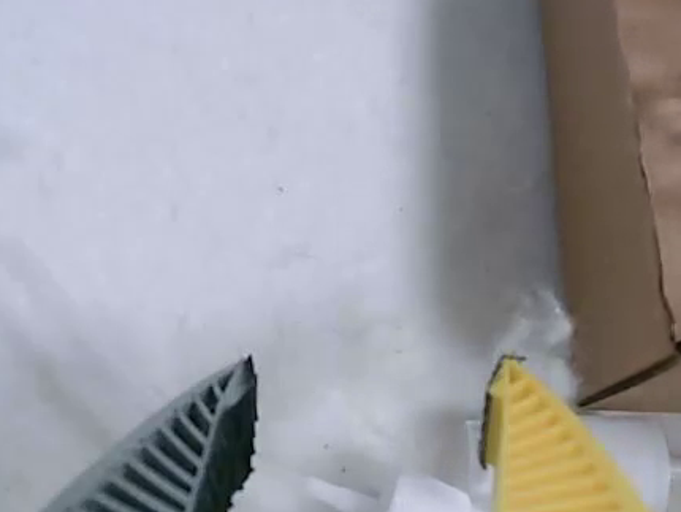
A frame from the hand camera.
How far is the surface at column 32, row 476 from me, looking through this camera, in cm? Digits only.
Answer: 19.5
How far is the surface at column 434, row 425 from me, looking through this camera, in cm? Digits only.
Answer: 20.5
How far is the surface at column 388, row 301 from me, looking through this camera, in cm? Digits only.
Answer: 21.8
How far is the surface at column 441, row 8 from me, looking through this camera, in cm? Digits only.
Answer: 25.9
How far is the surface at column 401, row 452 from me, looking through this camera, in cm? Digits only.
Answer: 20.2
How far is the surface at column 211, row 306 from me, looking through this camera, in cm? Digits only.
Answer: 21.7
